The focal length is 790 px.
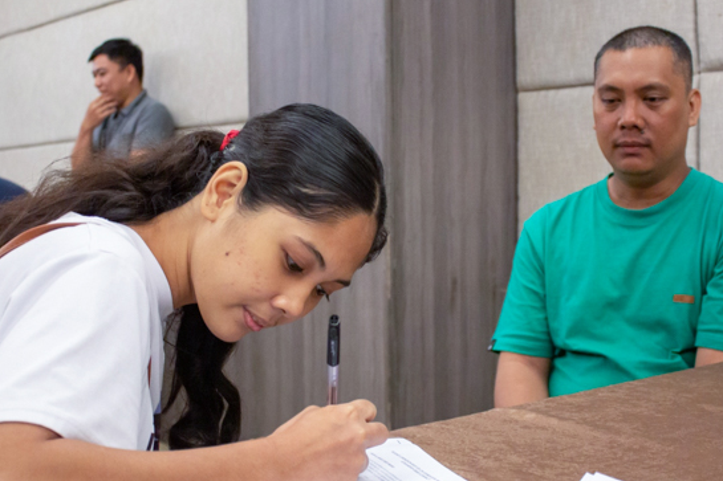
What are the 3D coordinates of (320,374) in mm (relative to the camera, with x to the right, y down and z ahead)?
(-128, 420, 2474)

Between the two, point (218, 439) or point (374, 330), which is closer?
point (218, 439)

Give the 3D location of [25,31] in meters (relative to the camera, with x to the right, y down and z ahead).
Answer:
(-1.82, -1.13, 4.32)

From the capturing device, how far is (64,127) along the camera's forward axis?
4.10 meters

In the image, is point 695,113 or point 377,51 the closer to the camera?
point 695,113

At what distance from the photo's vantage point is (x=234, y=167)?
96 cm

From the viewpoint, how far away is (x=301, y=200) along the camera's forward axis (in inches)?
35.5

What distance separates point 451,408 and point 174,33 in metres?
2.02

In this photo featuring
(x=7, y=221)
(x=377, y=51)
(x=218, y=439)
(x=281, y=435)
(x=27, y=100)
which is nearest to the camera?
(x=281, y=435)

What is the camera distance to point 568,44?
7.66ft

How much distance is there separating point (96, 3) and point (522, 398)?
3103 mm

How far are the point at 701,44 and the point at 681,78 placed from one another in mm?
526

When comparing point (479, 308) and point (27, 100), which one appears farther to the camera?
point (27, 100)

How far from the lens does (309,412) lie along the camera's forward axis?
0.75 metres

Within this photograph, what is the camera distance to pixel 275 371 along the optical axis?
262 cm

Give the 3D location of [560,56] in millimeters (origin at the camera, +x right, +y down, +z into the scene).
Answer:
(593, -549, 2355)

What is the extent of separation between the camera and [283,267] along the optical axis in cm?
90

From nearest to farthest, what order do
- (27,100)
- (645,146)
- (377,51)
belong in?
1. (645,146)
2. (377,51)
3. (27,100)

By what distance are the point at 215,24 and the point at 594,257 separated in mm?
2095

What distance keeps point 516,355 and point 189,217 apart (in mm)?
891

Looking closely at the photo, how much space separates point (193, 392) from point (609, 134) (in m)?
1.00

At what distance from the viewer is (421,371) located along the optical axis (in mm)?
2322

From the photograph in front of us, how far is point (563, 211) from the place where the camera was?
173 centimetres
